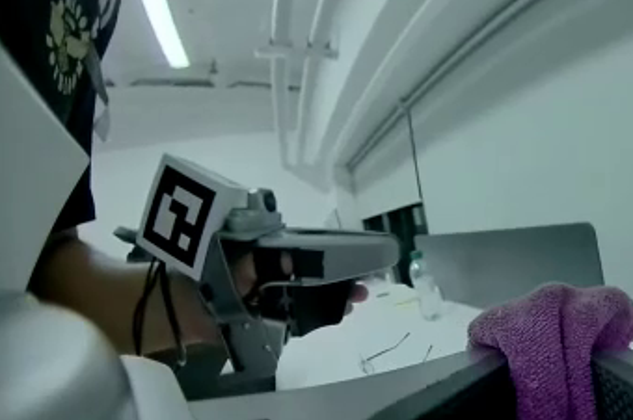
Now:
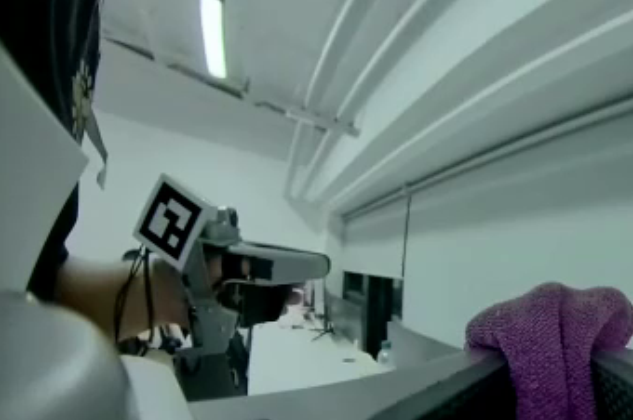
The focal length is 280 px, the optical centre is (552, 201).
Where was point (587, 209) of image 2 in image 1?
[624, 43]
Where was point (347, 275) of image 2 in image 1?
[366, 222]
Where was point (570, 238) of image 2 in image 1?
[610, 82]
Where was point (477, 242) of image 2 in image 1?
[496, 126]
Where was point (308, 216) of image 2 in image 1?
[313, 179]
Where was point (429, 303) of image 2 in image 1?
[456, 215]
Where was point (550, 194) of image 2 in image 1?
[574, 41]
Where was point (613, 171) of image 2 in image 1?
out of view
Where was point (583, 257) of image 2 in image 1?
[631, 98]
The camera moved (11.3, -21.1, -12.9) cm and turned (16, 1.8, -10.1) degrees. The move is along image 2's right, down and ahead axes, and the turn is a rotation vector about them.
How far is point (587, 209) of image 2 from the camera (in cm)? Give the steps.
Same point in image 1: (624, 43)
Lens distortion: too large to triangulate
Depth by eye ≈ 91.6 cm
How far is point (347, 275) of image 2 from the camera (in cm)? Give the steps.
Same point in image 1: (366, 222)
Lens distortion: too large to triangulate
Depth by eye ≈ 268.3 cm
